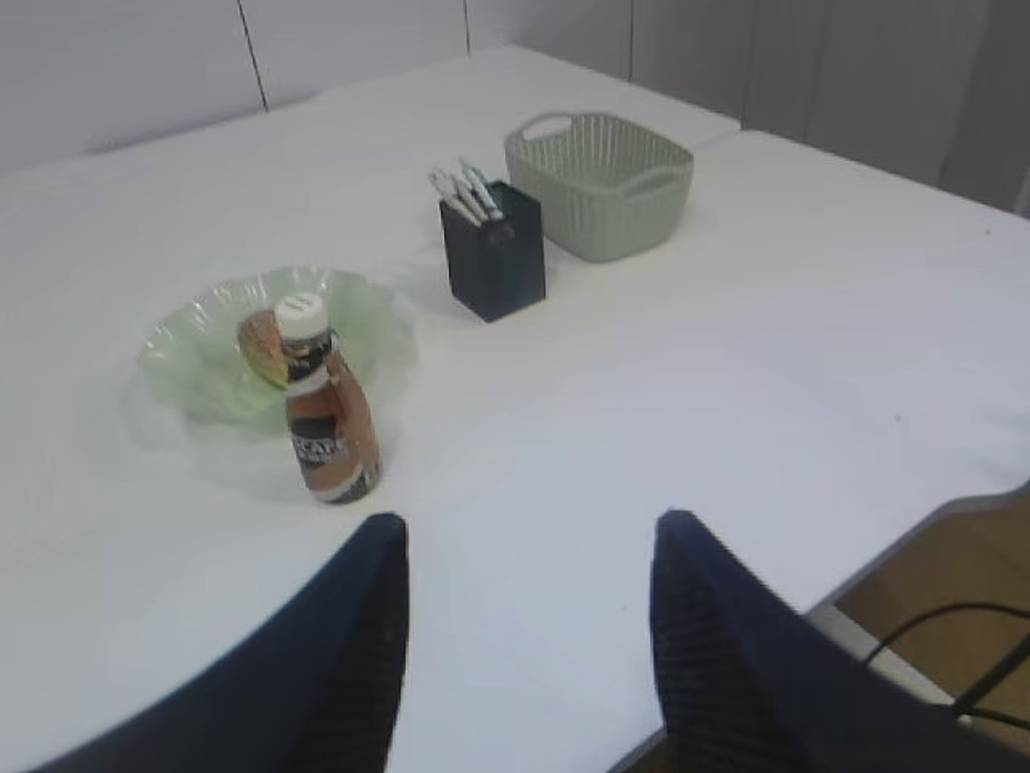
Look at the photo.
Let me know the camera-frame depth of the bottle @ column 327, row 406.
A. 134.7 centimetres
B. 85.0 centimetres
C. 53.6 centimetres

C. 53.6 centimetres

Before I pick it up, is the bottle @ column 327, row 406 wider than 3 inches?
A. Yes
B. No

B. No

